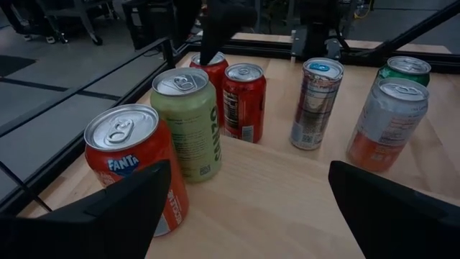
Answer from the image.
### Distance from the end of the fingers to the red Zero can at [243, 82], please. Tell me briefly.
22.1cm from the fingertips.

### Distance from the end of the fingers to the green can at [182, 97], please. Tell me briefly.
12.5cm from the fingertips.

